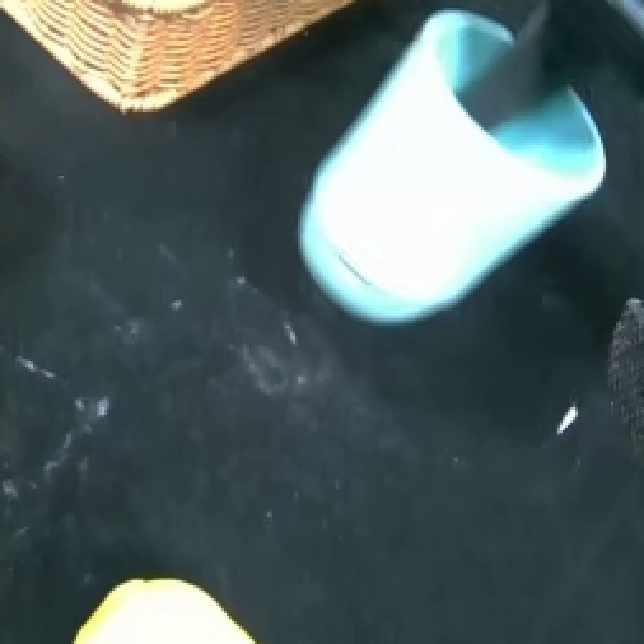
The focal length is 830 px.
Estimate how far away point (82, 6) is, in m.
0.415
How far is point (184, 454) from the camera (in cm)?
35.0
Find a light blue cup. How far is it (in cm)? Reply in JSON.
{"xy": [441, 194], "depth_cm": 27.4}
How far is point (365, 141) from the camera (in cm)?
29.1
